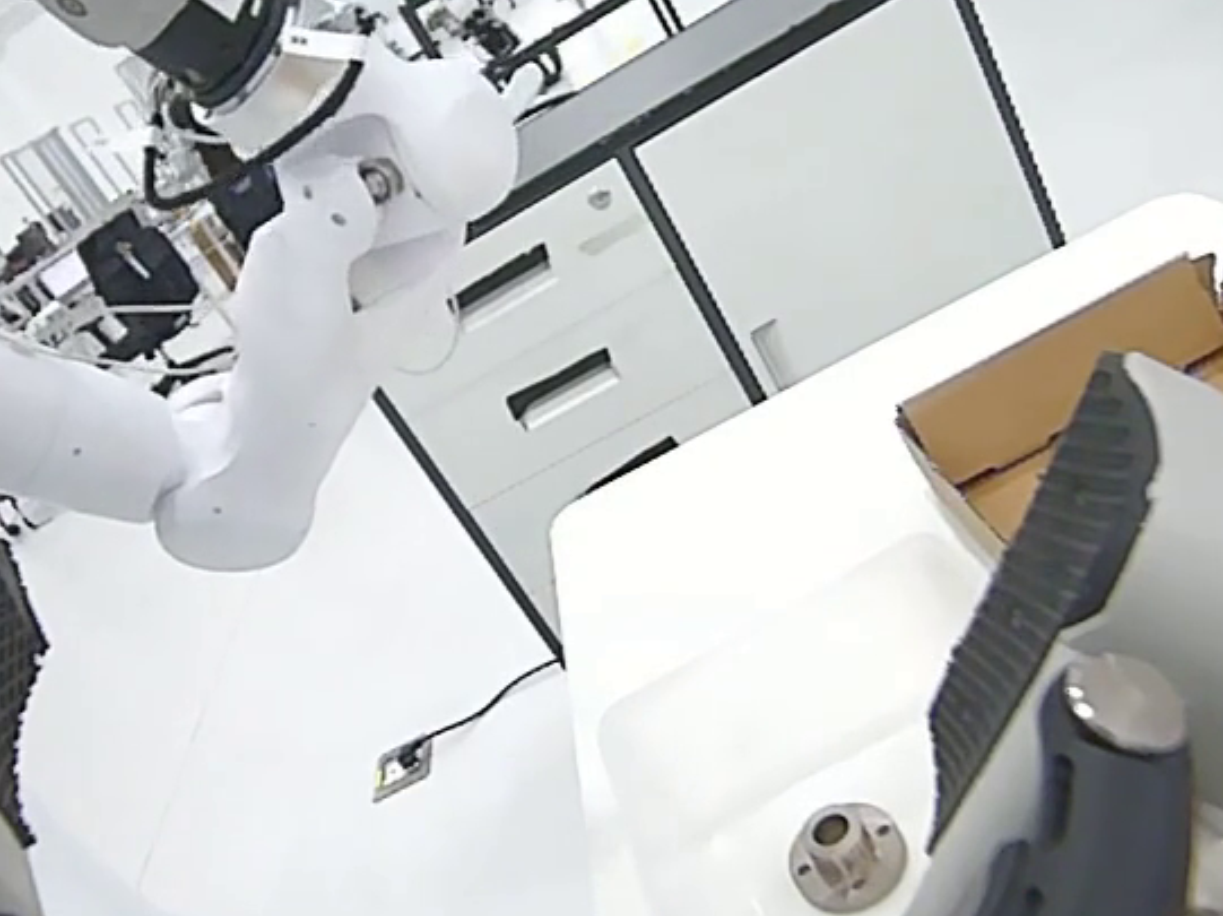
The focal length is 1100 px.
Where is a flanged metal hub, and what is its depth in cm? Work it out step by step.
Location: (844, 853)
Edge pixels: (847, 804), (847, 914)
Size in the image = 914 − 804 = 110 px
True size ≈ 4.8 cm
Distance from the camera = focal length × true size ÷ size in the image = 1100 × 4.8 ÷ 110 = 48.0 cm
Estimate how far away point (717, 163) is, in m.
1.083
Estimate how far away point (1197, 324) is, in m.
0.672
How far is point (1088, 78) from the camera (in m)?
2.932
